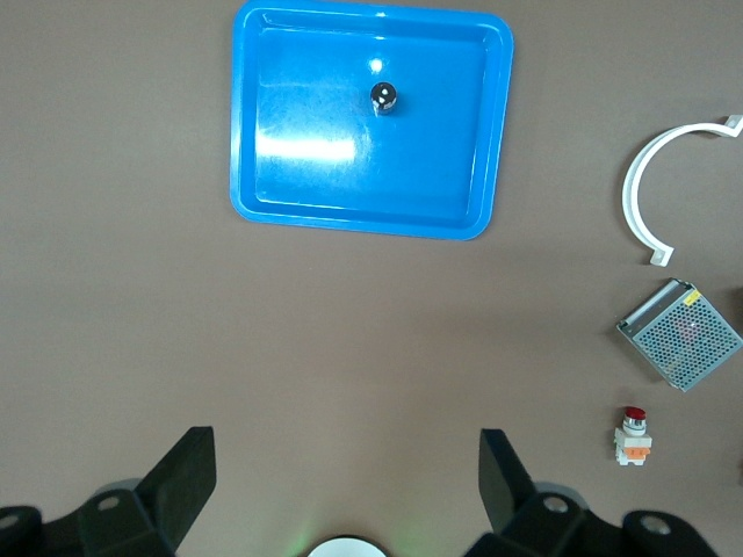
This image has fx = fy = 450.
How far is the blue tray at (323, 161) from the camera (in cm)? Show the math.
True span ≈ 33.2 cm
Edges: (232, 107), (502, 129)
Span in the image = √((502 - 232)² + (129 - 107)²) = 271 px
Distance from the camera = focal length × true span / span in the image = 450 × 33.2 / 271 = 55.1 cm
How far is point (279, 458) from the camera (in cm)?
68.3
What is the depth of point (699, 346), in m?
0.58
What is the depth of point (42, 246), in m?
0.63
